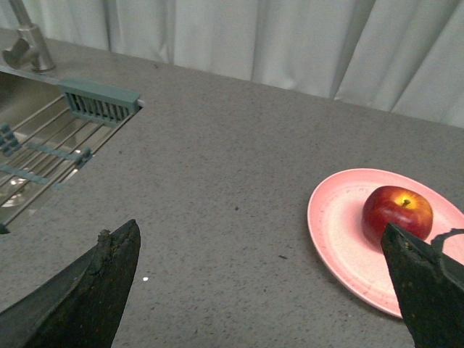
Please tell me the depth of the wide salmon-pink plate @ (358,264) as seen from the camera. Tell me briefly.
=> Maybe 35.7 cm.
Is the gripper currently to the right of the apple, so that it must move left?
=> no
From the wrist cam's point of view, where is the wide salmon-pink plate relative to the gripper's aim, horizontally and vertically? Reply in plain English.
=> 14.7 cm to the right and 20.5 cm down to line up with the wide salmon-pink plate.
